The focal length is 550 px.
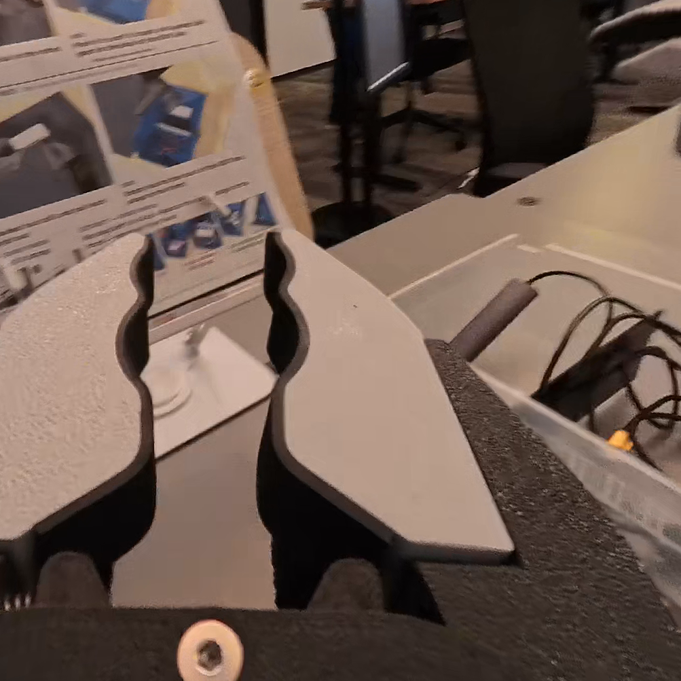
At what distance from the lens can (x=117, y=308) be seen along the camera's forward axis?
9.3cm

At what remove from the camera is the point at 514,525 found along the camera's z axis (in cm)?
7.5

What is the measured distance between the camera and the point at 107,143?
38.5 centimetres

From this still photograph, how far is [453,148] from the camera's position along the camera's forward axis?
326.0 cm

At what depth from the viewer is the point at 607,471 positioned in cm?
40.3

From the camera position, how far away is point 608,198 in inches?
39.32

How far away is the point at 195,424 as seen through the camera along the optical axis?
52.6 cm

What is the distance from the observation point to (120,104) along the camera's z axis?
1.269ft
